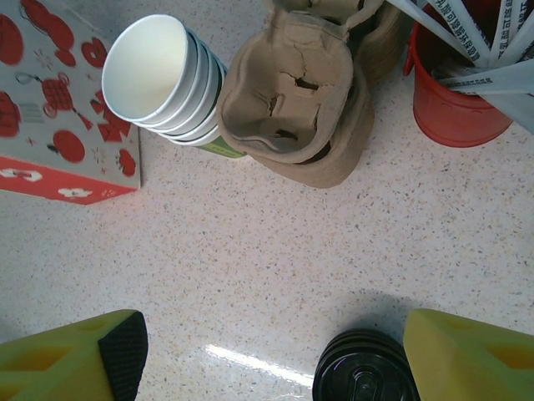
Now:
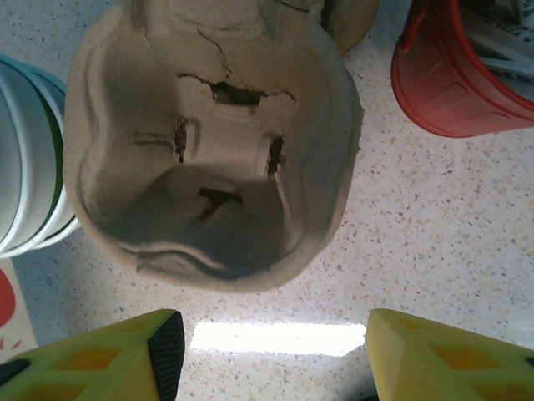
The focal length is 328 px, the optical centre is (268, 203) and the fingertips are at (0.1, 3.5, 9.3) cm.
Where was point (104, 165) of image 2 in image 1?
[236, 99]
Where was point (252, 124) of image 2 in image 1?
[311, 99]
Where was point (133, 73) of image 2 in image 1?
[260, 63]
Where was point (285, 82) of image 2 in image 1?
[331, 76]
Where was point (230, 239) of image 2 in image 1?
[285, 144]
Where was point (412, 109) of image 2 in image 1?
[423, 125]
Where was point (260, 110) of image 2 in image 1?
[317, 92]
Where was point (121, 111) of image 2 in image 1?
[251, 77]
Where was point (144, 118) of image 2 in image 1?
[259, 84]
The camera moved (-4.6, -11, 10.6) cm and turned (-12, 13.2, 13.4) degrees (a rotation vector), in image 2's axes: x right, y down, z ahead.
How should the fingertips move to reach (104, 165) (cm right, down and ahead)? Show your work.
Same point in image 1: (236, 99)
Lens distortion: small
Without the rotation = (236, 99) rotated by (12, -13.2, -13.4) degrees = (113, 29)
Parallax in y = 29 - 165 = -136 px
Pixels from centre = 29 - 203 = -174 px
Depth = (focal length * move down - pixels from centre * move ahead) / parallax = (328 * (-11) - (-174) * 10.6) / (-136) = (-3608 - (-1844.4)) / (-136) = -1763.6 / (-136) = 13.0 cm
Right of the camera = (x - centre x) * depth / focal length = (104 - 268) * 13.0 / 328 = -6.5 cm
Down from the camera = (y - centre y) * depth / focal length = (165 - 203) * 13.0 / 328 = -1.5 cm
Offset = (right, down, depth) - fingertips = (-6.5, -1.5, 13.0) - (0.1, 3.5, 9.3) = (-6.6, -5.0, 3.7) cm
Between the fingers? no
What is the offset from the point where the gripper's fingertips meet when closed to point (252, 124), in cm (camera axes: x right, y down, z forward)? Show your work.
Same point in image 1: (311, 99)
Lens distortion: small
Without the rotation = (311, 99) rotated by (12, -13.2, -13.4) degrees = (199, 17)
Parallax in y = 17 - 124 = -107 px
Pixels from centre = 17 - 203 = -186 px
Depth = (focal length * move down - pixels from centre * move ahead) / parallax = (328 * (-11) - (-186) * 10.6) / (-107) = (-3608 - (-1971.6)) / (-107) = -1636.4 / (-107) = 15.3 cm
Right of the camera = (x - centre x) * depth / focal length = (252 - 268) * 15.3 / 328 = -0.7 cm
Down from the camera = (y - centre y) * depth / focal length = (124 - 203) * 15.3 / 328 = -3.7 cm
Offset = (right, down, depth) - fingertips = (-0.7, -3.7, 15.3) - (0.1, 3.5, 9.3) = (-0.8, -7.2, 6.0) cm
Between the fingers? no
